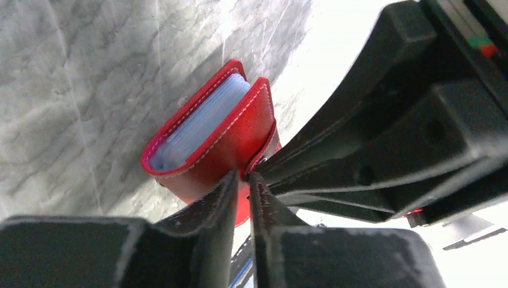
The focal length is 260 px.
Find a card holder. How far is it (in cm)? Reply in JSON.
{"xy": [217, 137], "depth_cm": 11.8}
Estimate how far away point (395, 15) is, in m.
0.085
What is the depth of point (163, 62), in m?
0.110
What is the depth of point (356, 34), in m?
0.292
